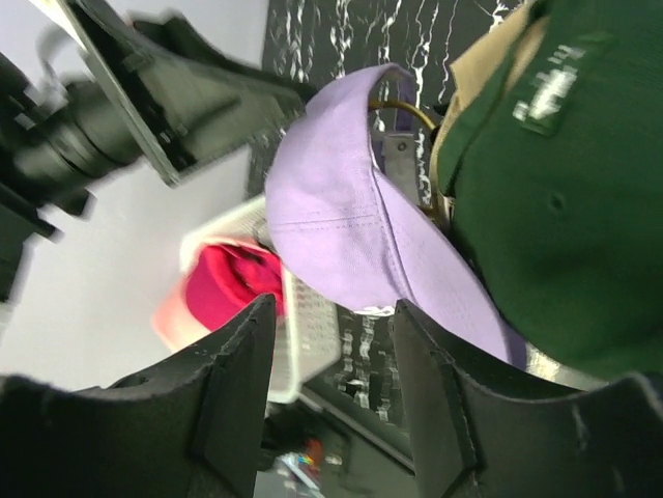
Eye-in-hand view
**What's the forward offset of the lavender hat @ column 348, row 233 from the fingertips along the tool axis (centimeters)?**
7.5 cm

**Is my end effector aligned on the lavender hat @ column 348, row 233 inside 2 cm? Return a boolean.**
false

